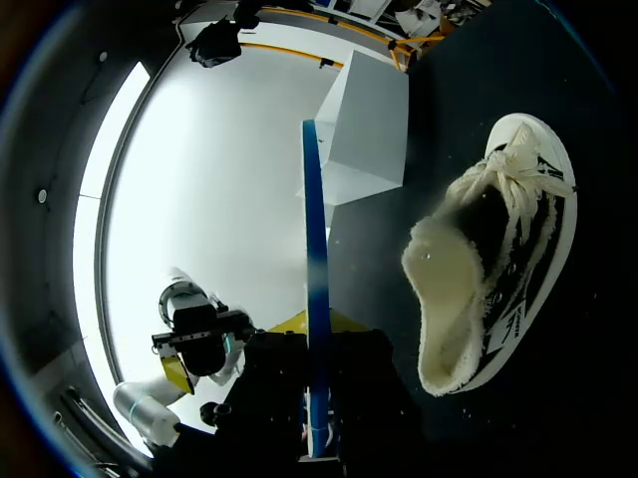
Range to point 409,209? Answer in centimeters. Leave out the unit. 31
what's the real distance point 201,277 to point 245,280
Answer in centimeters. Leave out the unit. 36
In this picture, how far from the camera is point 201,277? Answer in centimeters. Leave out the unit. 142
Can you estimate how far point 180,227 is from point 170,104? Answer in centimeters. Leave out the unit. 117
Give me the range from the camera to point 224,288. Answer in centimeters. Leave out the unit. 146
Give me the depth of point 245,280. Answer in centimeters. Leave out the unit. 150
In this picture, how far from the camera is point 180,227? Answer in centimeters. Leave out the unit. 137
